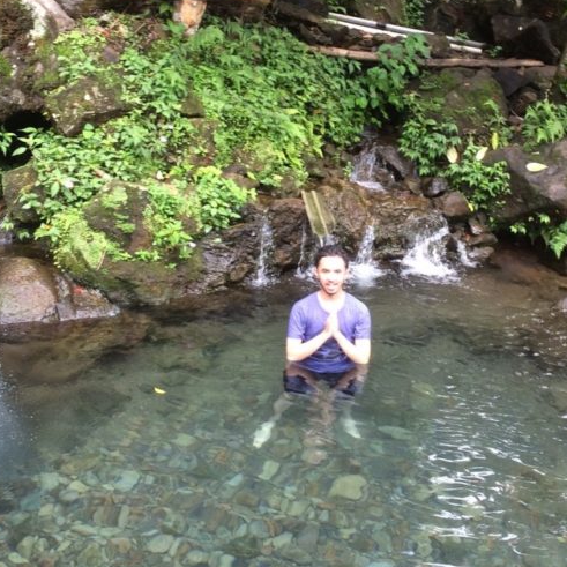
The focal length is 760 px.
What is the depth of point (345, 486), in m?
5.215
